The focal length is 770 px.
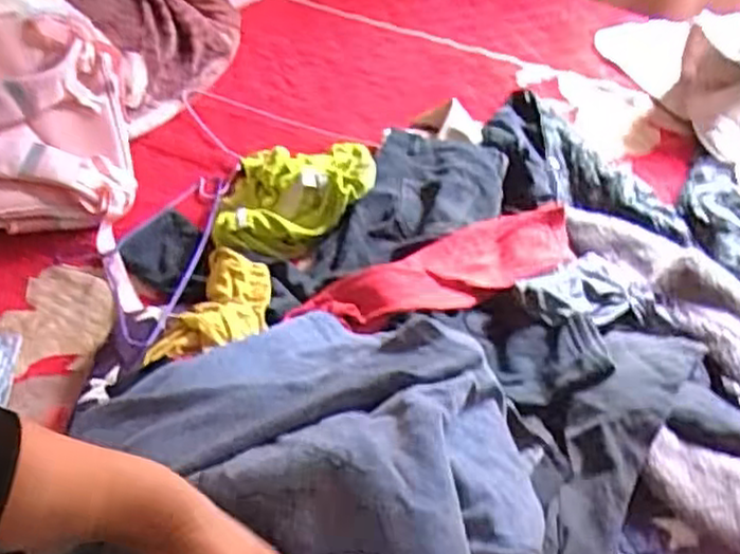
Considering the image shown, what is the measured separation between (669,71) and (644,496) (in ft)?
3.693

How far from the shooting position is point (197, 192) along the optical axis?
1.197 metres

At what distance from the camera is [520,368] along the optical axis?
3.251 feet

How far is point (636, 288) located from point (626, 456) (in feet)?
0.993

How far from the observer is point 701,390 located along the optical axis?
0.930 m

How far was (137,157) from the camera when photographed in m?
1.231

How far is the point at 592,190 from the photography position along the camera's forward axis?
1.295 meters

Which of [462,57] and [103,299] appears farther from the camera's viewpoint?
[462,57]

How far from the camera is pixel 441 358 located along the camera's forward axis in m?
0.723

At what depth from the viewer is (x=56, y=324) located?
0.999 meters

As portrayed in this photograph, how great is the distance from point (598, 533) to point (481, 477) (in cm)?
23.7

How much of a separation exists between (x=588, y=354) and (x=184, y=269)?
1.771 ft

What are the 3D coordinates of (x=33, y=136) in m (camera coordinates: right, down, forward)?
(-0.466, -0.195, 1.042)

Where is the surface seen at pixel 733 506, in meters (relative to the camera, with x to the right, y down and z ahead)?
(0.377, 0.241, 0.832)

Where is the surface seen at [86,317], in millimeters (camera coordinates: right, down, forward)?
(-380, 55, 1007)

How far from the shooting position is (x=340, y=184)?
1.115 metres

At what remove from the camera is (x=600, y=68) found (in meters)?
1.659

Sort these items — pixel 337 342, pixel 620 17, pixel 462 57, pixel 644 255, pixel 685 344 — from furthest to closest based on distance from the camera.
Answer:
1. pixel 620 17
2. pixel 462 57
3. pixel 644 255
4. pixel 685 344
5. pixel 337 342

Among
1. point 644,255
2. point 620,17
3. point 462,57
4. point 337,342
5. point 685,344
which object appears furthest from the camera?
point 620,17

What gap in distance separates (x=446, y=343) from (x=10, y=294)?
64.1 cm

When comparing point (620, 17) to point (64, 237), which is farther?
point (620, 17)

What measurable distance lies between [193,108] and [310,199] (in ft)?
1.172

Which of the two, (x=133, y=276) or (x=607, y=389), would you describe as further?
(x=133, y=276)
